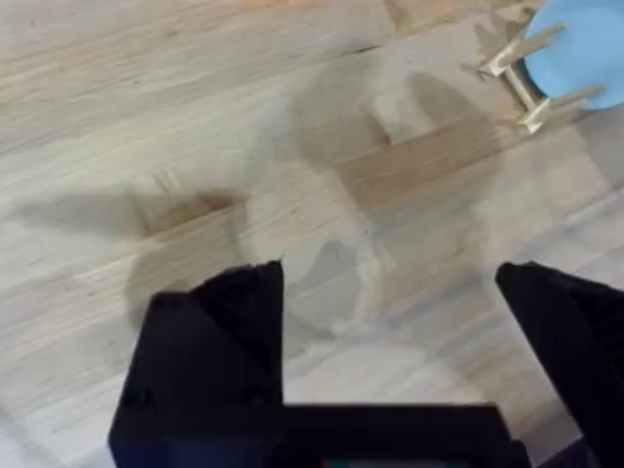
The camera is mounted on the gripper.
Input: Say the depth of the spot at pixel x=12, y=55. Give it in millimetres. No need to be exact. Answer in JSON.
Output: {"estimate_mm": 337}
Input: Depth-wise, how much farther is the spot at pixel x=455, y=229 than the spot at pixel x=91, y=142, in millimetres? No need to be exact. Answer in JSON.
Output: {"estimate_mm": 114}
Input: What's the range from the camera to the spot at pixel x=268, y=211, in millimetres? No need to be exact. Answer in JSON.
Output: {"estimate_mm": 403}
Input: Estimate the camera's range to the spot at pixel x=122, y=323. Give it in millimetres. No need to be exact. Answer in JSON.
Output: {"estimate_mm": 358}
Input: The spot at pixel x=221, y=250 further away than the spot at pixel x=554, y=77? Answer in JSON.
Output: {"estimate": false}
